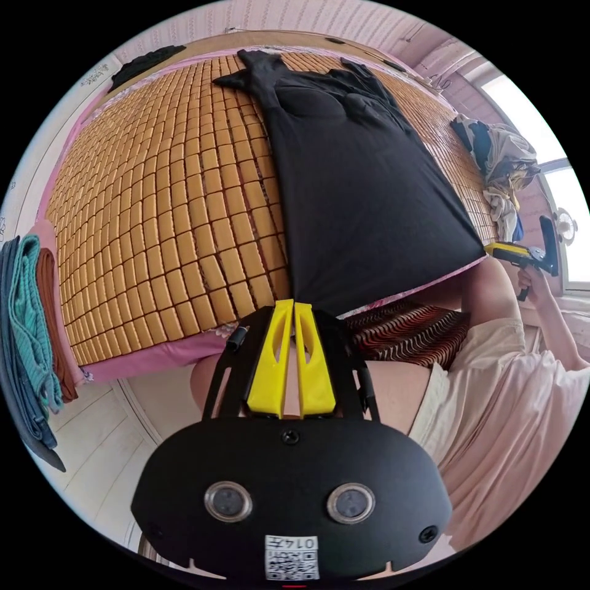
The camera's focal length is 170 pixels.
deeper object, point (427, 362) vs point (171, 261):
point (427, 362)
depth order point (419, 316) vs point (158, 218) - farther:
point (419, 316)
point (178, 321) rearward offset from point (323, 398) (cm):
12.0
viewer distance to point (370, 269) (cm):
22.5
